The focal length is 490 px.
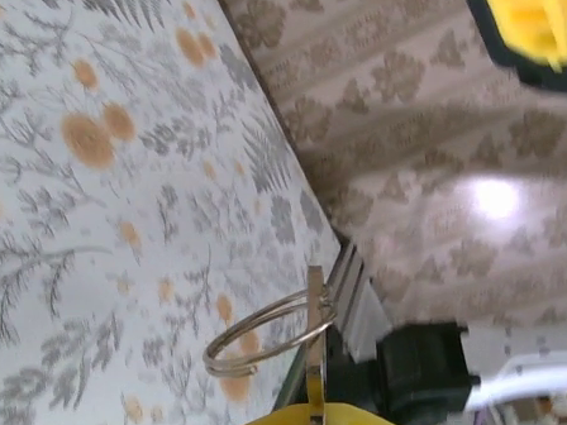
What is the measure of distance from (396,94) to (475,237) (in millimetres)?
234

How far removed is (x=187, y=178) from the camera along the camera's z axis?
430mm

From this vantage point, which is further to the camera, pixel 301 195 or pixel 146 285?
pixel 301 195

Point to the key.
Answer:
(317, 382)

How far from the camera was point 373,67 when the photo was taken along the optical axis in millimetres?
659

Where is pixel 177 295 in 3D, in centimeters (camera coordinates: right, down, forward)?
(-7.7, 6.1, 36.1)

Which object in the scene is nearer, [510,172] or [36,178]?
[36,178]

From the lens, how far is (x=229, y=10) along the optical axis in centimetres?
68.8

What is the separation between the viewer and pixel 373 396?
0.43 m

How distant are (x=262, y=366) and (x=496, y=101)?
45.4cm

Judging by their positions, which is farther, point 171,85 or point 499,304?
point 499,304

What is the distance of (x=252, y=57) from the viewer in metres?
0.70

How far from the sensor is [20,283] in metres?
0.26

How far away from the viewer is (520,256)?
692mm

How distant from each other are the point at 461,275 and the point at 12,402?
0.64 meters

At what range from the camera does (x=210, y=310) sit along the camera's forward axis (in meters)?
0.39

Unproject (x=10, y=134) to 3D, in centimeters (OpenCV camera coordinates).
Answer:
(-15.4, -4.4, 29.0)

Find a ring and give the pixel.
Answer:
(263, 332)

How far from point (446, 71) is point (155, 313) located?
0.49m
